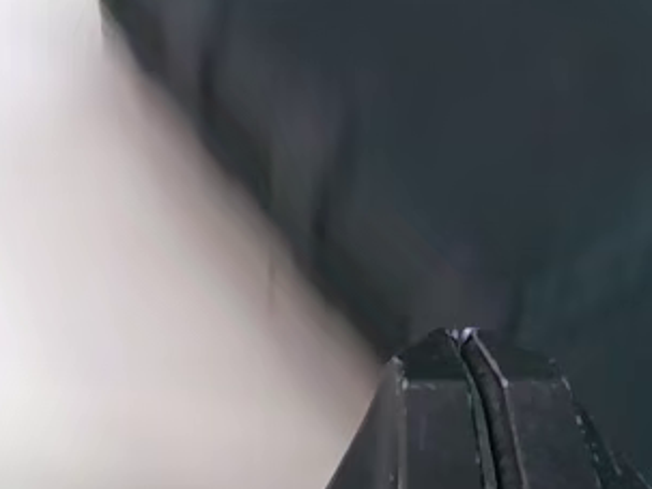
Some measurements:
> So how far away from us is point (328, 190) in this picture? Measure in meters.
Approximately 0.165 meters.
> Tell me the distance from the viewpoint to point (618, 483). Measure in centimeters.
Approximately 6.4 centimeters.
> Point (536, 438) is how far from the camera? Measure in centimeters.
Approximately 6.7 centimeters.
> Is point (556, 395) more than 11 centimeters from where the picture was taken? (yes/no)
No.
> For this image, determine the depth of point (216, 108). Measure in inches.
Approximately 7.9 inches.
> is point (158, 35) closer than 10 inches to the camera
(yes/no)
Yes.
